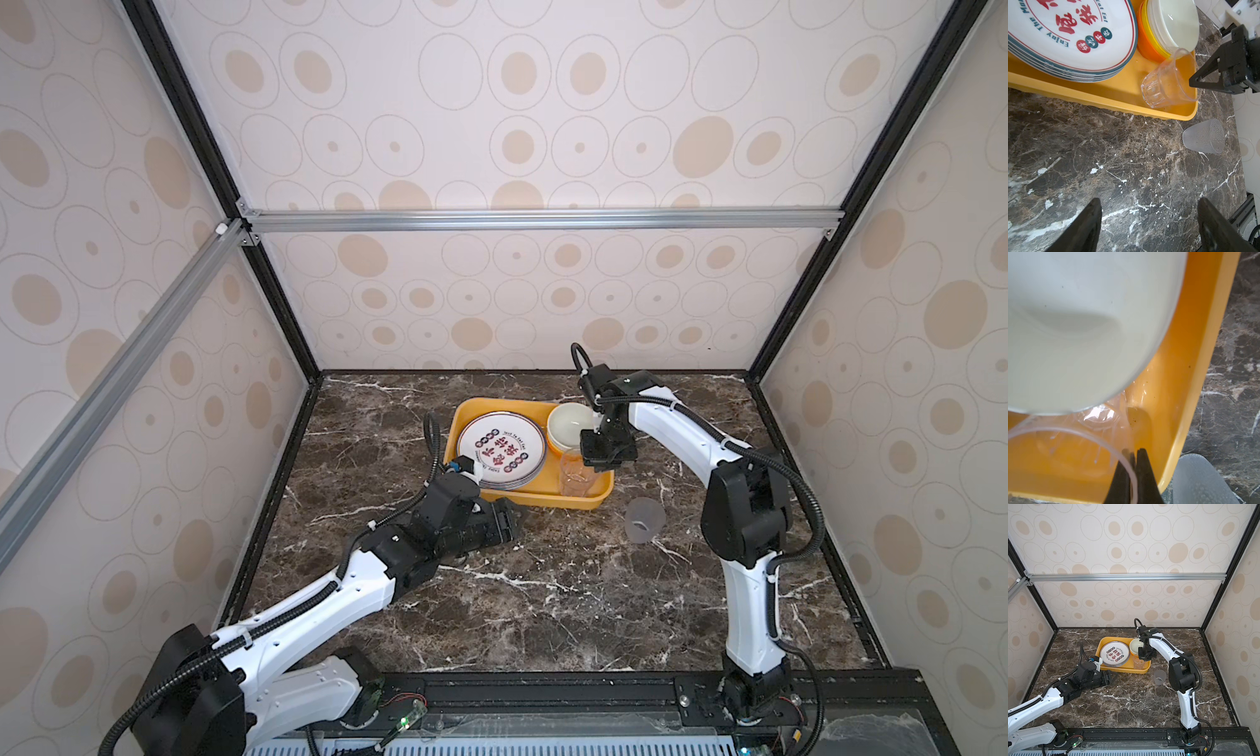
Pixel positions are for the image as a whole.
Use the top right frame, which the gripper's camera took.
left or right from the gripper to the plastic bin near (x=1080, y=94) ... left
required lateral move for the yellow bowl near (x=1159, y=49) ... right
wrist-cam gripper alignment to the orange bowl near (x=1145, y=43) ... left 0 centimetres, up 10 centimetres
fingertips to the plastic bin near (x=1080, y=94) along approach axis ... 9 centimetres
